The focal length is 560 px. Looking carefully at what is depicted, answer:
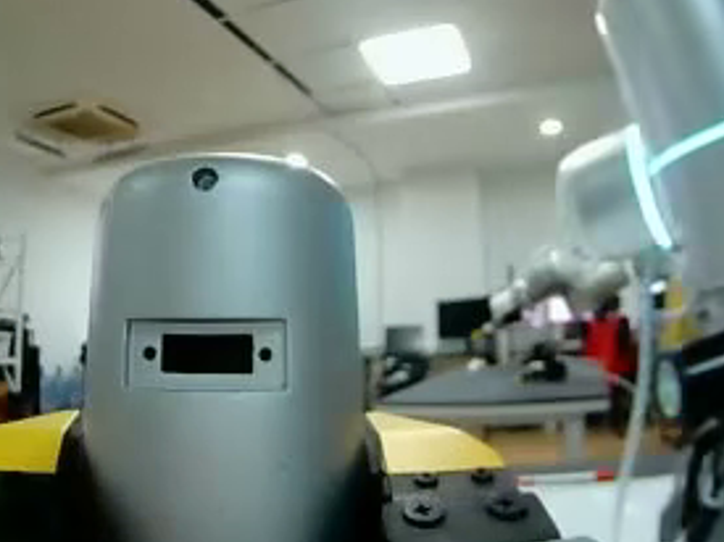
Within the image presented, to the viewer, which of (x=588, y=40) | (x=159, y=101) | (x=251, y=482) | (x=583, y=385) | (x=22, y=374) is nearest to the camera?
(x=251, y=482)

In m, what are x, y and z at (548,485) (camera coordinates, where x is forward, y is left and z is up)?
(0.652, -0.248, -0.276)

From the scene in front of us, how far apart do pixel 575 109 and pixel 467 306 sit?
1.857 meters

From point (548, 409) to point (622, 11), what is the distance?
137.6 cm

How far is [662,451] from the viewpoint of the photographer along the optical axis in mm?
3144

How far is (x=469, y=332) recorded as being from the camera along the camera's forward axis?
186.10 inches

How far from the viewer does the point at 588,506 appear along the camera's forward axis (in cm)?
55.2

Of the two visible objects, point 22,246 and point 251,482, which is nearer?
point 251,482

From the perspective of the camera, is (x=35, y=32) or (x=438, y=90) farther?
(x=438, y=90)

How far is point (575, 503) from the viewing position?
56.7cm

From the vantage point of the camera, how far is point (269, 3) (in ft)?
8.866

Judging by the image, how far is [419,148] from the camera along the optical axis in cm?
482.0

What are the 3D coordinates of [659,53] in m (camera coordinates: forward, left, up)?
(0.260, -0.171, 0.107)

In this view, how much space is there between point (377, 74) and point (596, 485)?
332.2cm

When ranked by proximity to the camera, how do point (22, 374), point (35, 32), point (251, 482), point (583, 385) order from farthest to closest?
1. point (22, 374)
2. point (35, 32)
3. point (583, 385)
4. point (251, 482)

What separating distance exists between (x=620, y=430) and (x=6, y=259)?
5421 millimetres

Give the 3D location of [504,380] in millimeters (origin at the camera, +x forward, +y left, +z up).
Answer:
(2070, -552, -423)

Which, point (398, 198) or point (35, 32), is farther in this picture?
point (398, 198)

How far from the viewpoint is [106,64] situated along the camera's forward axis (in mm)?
3125

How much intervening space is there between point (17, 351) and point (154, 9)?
3351 millimetres

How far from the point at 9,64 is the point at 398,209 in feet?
11.473

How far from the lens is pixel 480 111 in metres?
4.142

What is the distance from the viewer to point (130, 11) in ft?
8.499
